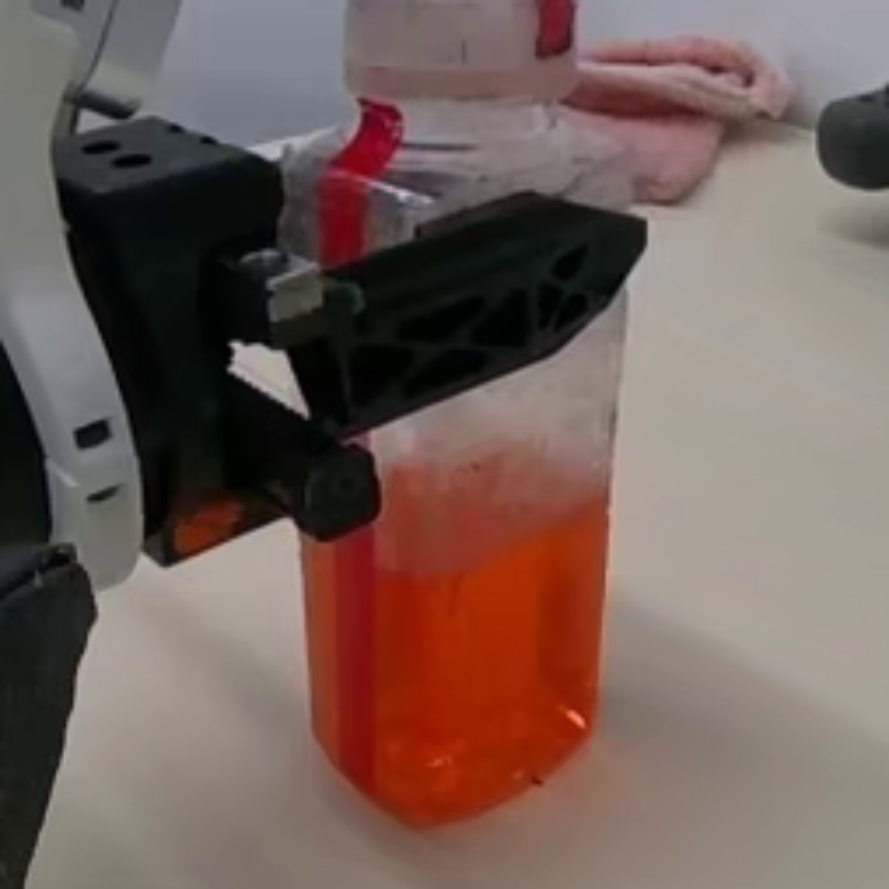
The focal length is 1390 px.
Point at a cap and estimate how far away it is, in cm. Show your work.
Location: (435, 22)
Endpoints: (348, 29), (572, 29)
Size in the image = 572 - 348 = 224 px
Actual size ≈ 3.6 cm
Depth = focal length * actual size / size in the image = 1390 * 3.6 / 224 = 22.3 cm
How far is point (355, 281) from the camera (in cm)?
19.0
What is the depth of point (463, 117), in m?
0.22
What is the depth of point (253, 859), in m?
0.26
